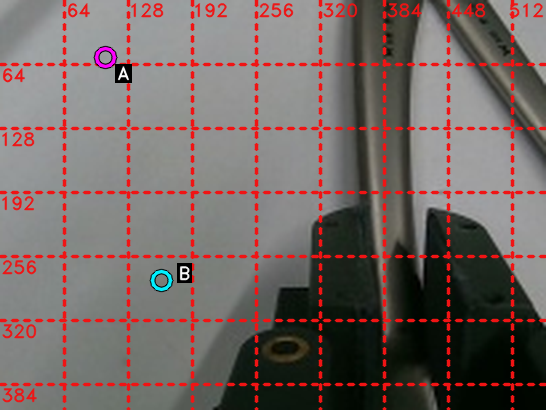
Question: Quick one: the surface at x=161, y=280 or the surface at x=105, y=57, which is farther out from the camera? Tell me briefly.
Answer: Looks like the surface at x=105, y=57.

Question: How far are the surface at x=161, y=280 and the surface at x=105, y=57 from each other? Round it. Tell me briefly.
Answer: Approximately 6 cm.

